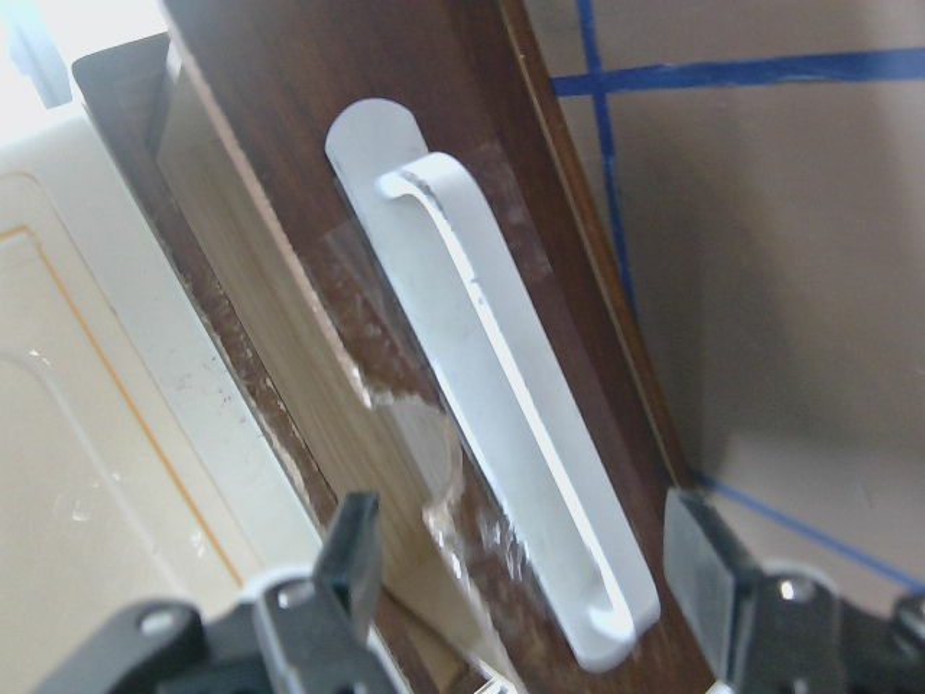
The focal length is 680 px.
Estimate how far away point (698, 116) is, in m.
0.283
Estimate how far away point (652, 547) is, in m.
0.256
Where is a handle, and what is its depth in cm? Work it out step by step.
Pixel: (509, 444)
Edges: (369, 100), (632, 644)
Apparent span = √((632 − 369)² + (644 − 100)²) = 604 px
Physical span ≈ 18.1 cm
Distance from the camera = focal length × physical span ÷ apparent span = 680 × 18.1 ÷ 604 = 20.4 cm
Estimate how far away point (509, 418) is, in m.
0.213
